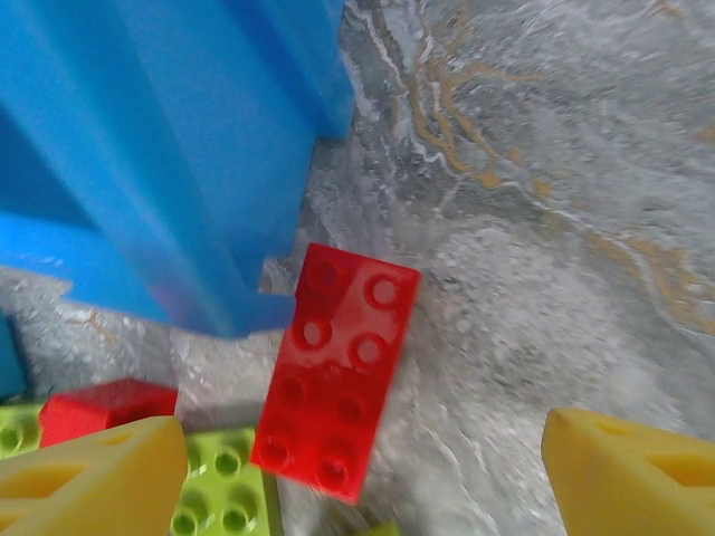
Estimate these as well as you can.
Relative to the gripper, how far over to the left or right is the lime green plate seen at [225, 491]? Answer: Best guess: 4.1 centimeters left.
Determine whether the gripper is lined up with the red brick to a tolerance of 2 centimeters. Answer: Yes
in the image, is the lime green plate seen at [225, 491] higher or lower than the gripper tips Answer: The lime green plate seen at [225, 491] is lower in the image.
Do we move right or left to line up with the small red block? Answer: Left, as far as I can tell.
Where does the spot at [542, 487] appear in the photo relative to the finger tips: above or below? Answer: The spot at [542, 487] appears below the finger tips in the photo.
